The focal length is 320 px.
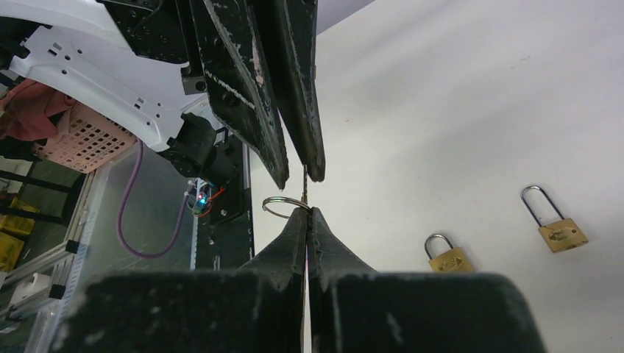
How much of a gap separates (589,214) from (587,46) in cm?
22.8

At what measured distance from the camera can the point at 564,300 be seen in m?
0.290

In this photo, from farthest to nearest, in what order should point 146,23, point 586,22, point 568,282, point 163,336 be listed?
point 586,22 → point 568,282 → point 146,23 → point 163,336

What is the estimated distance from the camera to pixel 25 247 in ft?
9.190

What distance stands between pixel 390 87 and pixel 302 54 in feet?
1.376

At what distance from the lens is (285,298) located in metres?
0.044

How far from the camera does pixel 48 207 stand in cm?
273.4

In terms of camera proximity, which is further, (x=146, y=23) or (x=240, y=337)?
(x=146, y=23)

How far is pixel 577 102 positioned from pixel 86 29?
522mm

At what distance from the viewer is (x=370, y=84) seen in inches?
21.56

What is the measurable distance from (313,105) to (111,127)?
0.856 meters

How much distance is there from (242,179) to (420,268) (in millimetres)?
347

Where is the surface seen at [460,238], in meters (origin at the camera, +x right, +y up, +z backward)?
(0.170, -0.069, -0.359)

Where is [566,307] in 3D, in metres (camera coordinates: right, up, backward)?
(0.233, -0.118, -0.288)

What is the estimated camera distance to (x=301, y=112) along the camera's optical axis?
136 mm

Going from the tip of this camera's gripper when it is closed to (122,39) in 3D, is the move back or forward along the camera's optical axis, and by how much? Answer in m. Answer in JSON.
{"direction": "forward", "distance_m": 0.122}

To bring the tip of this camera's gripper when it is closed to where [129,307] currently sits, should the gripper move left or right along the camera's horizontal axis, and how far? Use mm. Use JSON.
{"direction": "left", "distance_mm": 17}

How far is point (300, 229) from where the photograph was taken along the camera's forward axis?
112 millimetres

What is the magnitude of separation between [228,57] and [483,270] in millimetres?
324

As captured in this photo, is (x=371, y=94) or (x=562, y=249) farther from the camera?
(x=371, y=94)

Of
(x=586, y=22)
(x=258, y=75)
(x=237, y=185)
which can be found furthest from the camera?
(x=237, y=185)

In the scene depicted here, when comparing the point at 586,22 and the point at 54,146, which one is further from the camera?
the point at 54,146

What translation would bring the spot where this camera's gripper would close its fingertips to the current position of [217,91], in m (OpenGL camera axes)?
(-0.049, 0.064, -0.024)

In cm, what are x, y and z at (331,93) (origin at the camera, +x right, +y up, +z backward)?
(3.9, 15.7, -58.8)

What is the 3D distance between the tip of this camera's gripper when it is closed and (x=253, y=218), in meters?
0.397

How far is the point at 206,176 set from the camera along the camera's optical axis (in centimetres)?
55.8

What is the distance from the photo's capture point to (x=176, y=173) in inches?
27.97
